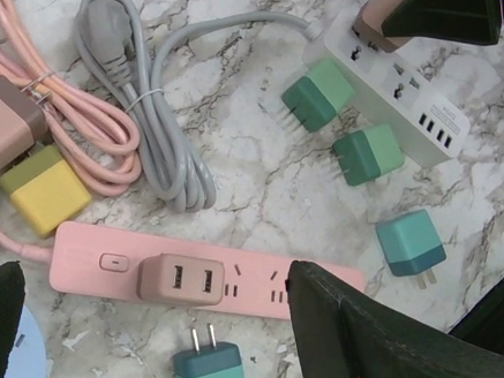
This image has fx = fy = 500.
> If you cropped rows off the bottom of the photo one at a time, which of the pink power strip at <98, 252> or the white power strip at <397, 99> would disappear first?
the pink power strip
> If the pink power strip at <98, 252> were pushed toward the right edge of the photo, would it get horizontally farther from the white power strip at <397, 99>?
no
> If the picture were mirrored vertically, on which side of the pink power strip at <98, 252> would the white power strip at <397, 99> show up, right or left?
right
